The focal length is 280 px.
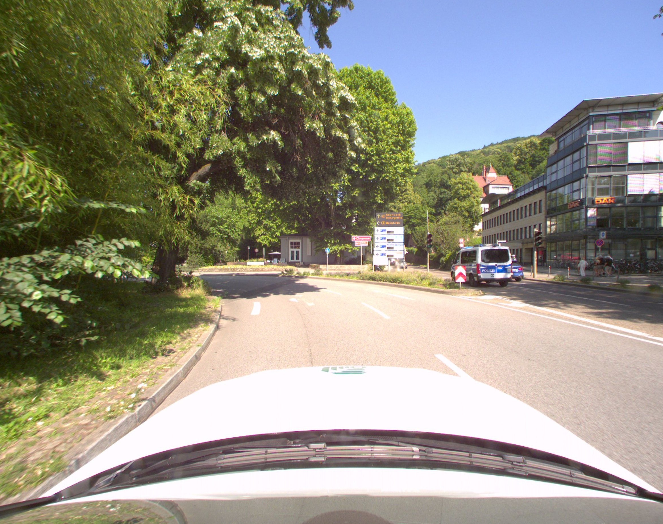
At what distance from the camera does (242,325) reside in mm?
7081

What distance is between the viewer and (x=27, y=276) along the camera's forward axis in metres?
2.69

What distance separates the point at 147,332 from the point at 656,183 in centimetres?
4388

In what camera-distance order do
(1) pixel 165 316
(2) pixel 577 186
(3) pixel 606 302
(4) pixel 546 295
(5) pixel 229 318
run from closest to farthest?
(1) pixel 165 316 < (5) pixel 229 318 < (3) pixel 606 302 < (4) pixel 546 295 < (2) pixel 577 186

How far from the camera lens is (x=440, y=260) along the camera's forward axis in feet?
140

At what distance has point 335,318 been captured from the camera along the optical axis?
24.5 feet

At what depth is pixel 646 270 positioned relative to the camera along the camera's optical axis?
23.3 meters

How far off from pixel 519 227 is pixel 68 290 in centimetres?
5399

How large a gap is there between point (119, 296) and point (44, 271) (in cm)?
596

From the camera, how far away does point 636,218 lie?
32.7 m

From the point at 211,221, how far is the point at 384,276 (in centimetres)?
3587

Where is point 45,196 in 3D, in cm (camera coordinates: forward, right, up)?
(302, -303, 69)

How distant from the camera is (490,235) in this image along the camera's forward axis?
5734 cm

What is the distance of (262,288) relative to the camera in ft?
55.3

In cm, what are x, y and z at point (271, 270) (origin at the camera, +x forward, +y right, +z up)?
(3647, -788, -105)

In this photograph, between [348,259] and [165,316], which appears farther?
[348,259]

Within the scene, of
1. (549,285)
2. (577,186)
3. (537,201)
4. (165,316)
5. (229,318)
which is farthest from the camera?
(537,201)

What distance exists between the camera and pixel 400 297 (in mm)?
11399

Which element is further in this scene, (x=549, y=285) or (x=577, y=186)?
(x=577, y=186)

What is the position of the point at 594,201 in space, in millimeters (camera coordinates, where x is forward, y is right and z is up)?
(28331, 27867, 6312)

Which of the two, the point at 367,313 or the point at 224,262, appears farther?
the point at 224,262

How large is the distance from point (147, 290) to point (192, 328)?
7.71m

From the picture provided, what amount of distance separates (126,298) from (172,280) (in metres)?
4.45
